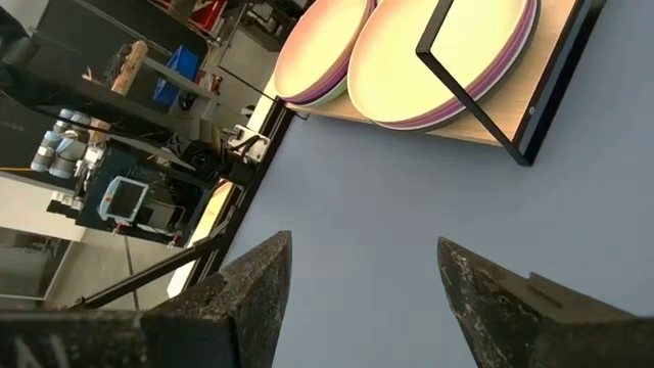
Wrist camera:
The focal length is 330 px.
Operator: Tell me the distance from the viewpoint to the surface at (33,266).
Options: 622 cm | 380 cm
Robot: 380 cm
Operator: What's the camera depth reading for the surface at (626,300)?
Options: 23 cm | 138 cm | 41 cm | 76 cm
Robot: 23 cm
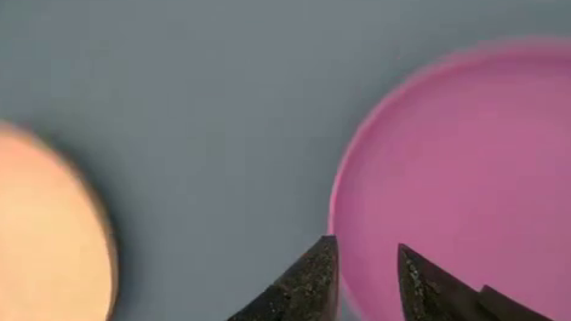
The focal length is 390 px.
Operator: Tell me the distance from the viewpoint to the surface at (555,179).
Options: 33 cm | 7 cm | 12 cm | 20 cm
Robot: 20 cm
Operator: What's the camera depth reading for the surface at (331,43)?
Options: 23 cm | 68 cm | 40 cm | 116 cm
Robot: 23 cm
